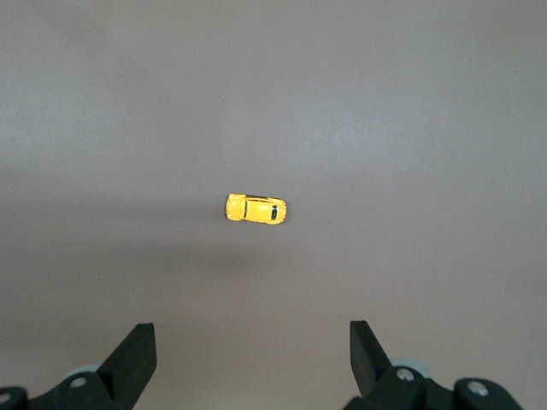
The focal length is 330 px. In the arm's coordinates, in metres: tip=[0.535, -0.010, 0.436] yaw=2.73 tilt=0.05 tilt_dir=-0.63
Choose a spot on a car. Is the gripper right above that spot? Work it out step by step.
Car: pixel (262, 209)
Where the gripper would land: (277, 216)
Offset right in the picture ≈ -0.025 m
Offset up in the picture ≈ 0.012 m
Picture right, in the arm's axes = (cos(yaw), sin(yaw)) = (cos(2.73), sin(2.73)) = (-0.916, 0.400)
Picture up, in the arm's axes = (-sin(yaw), cos(yaw)) = (-0.400, -0.916)
Move = offset right × picture right + offset up × picture up = -0.025 × (-0.916, 0.400) + 0.012 × (-0.400, -0.916) = (0.018, -0.021) m
Goal = tip + move = (0.535, -0.010) + (0.018, -0.021) = (0.553, -0.031) m
Length of the move = √(0.018² + (-0.021)²) = 0.028 m
Lined up (within 0.02 m)? 0.028 ≥ 0.02, so no
